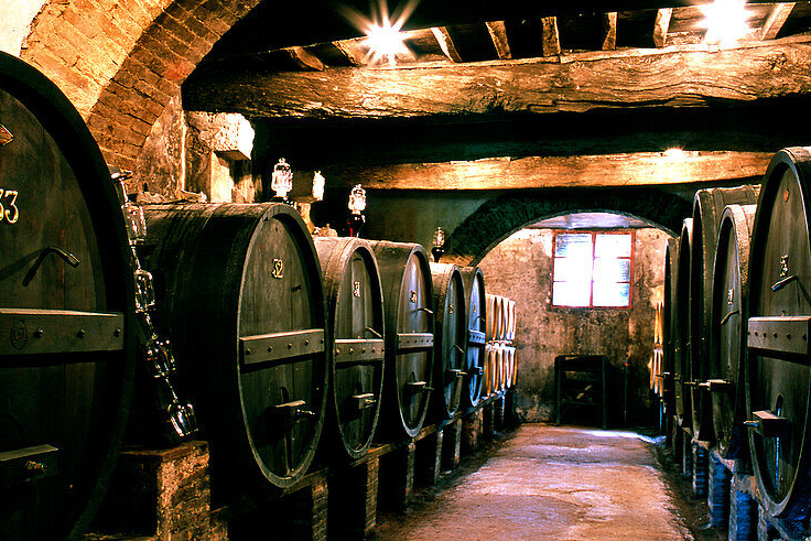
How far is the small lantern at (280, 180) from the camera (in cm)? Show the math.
Edge pixels: (282, 157), (280, 201)
Physical size ≈ 36.2 cm
Apparent size = √((282 - 280)² + (201 - 157)²) = 44 px
Focal length ≈ 840 px
Distance from the camera = focal length × physical size / apparent size = 840 × 36.2 / 44 = 691.1 cm
